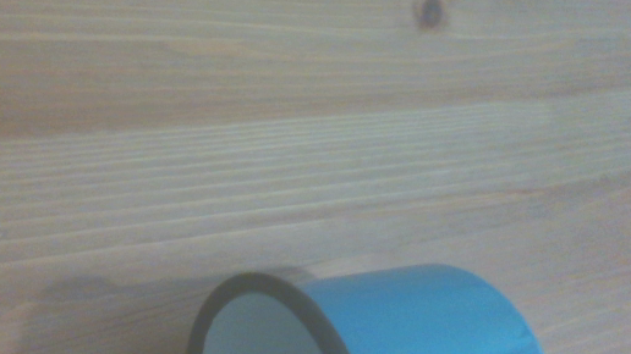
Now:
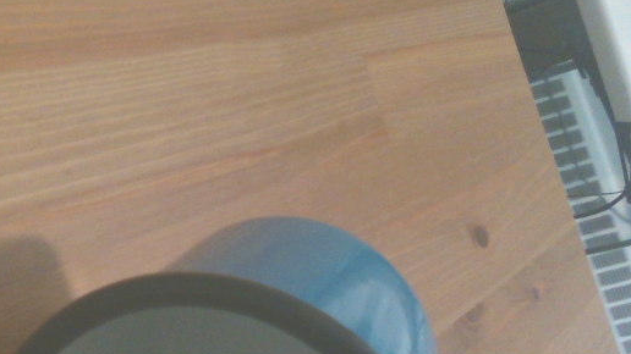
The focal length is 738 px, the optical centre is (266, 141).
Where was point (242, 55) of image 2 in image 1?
[514, 113]
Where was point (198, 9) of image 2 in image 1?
[478, 76]
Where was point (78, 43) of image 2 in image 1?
[388, 98]
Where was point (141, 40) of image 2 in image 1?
[432, 98]
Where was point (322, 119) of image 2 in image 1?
[586, 169]
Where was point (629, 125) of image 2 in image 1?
out of view
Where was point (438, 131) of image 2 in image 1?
out of view
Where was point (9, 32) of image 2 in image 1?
[343, 89]
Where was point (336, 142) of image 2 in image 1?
[600, 191]
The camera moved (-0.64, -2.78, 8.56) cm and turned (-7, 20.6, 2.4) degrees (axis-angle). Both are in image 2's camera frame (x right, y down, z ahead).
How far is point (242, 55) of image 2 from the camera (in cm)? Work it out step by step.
Same point in image 1: (514, 113)
Lens distortion: small
With the camera's turn undone = (514, 113) rotated by (7, -20.6, -2.4) degrees = (238, 20)
Shift in y = 20 − 55 = -35 px
Pixels from centre = 20 − 141 = -121 px
Depth = (focal length × move down − pixels from centre × move ahead) ÷ shift = (738 × (-2.78) − (-121) × 8.56) ÷ (-35) = (-2051.64 − (-1035.76)) ÷ (-35) = -1015.88 ÷ (-35) = 29.0 cm
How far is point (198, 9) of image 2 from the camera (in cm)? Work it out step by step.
Same point in image 1: (478, 76)
Lens distortion: small
With the camera's turn undone = (478, 76) rotated by (7, -20.6, -2.4) degrees = (203, -16)
Shift in y = -16 − 9 = -25 px
Pixels from centre = -16 − 141 = -157 px
Depth = (focal length × move down − pixels from centre × move ahead) ÷ shift = (738 × (-2.78) − (-157) × 8.56) ÷ (-25) = (-2051.64 − (-1343.92)) ÷ (-25) = -707.72 ÷ (-25) = 28.3 cm
